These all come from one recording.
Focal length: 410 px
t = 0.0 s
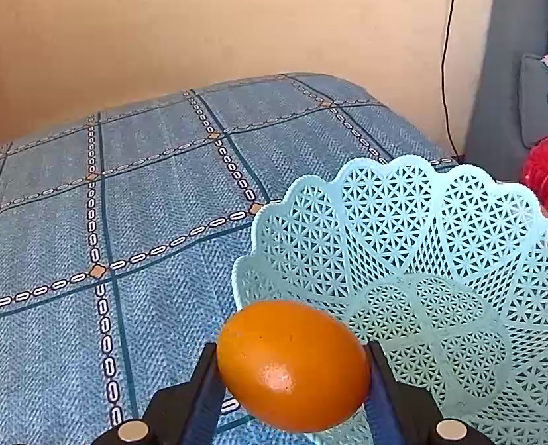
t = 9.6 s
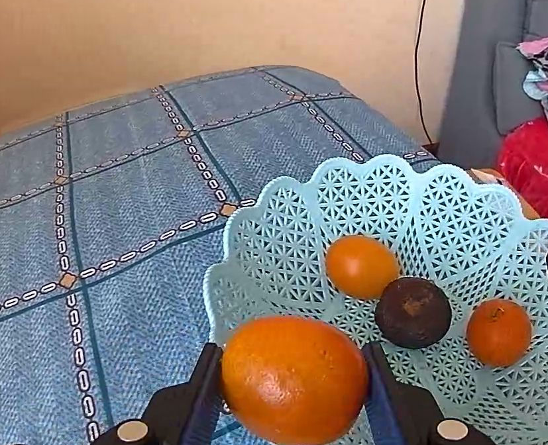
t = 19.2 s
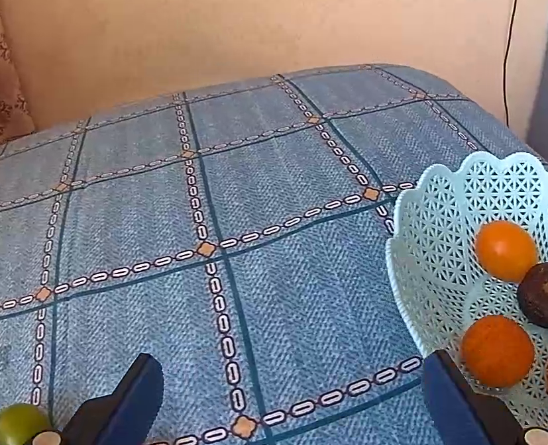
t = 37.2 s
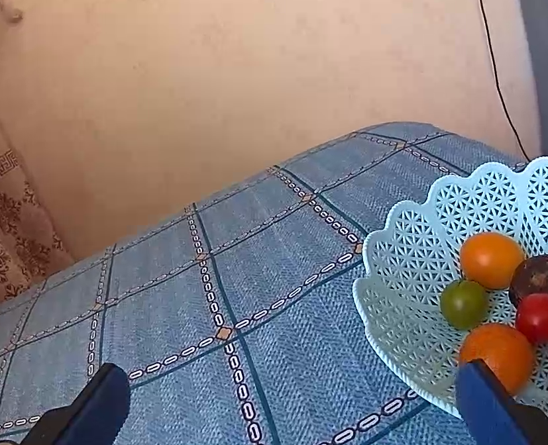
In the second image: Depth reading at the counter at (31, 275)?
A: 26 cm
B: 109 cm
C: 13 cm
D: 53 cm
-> A
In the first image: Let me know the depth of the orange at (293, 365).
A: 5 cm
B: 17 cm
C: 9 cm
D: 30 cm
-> C
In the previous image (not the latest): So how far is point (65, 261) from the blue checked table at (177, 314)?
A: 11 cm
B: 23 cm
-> A
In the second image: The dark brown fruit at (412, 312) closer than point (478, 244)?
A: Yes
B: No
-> A
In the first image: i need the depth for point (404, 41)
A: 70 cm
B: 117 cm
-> B
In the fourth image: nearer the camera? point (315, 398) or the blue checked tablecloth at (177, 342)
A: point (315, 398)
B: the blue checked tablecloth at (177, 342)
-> A
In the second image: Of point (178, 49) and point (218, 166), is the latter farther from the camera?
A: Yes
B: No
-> B
